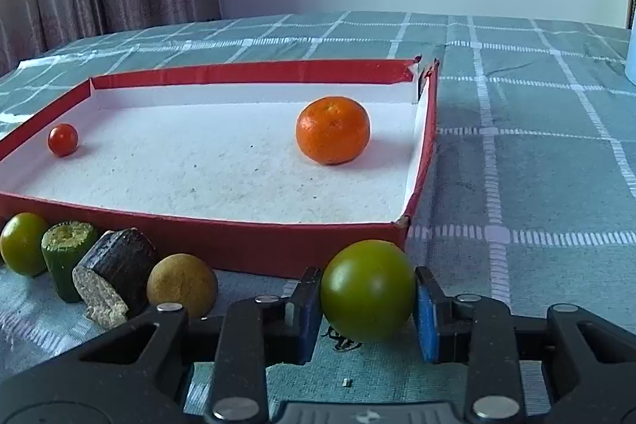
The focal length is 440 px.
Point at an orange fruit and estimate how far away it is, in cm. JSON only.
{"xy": [334, 131], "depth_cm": 25.4}
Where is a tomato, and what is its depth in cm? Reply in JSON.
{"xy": [366, 292], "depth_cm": 12.1}
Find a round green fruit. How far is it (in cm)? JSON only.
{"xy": [21, 238], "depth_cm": 17.9}
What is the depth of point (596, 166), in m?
0.256
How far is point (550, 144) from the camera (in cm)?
28.3
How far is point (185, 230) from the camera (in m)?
0.178
